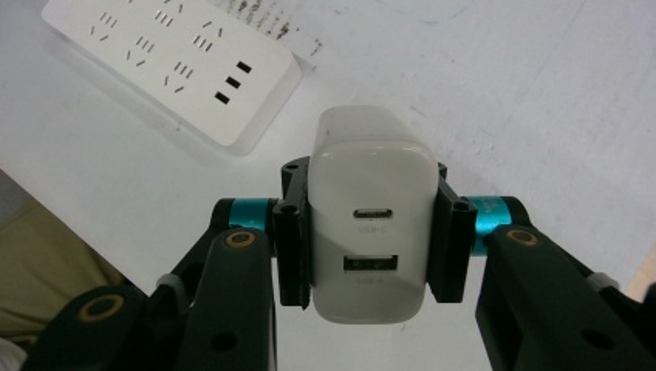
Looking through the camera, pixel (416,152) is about 0.08 meters away.
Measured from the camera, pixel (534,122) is 0.24 meters away.
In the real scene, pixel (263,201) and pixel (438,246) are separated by 0.05 meters, point to point.
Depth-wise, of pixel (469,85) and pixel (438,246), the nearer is pixel (438,246).
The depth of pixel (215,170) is 0.27 meters.
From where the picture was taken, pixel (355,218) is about 0.09 meters away.
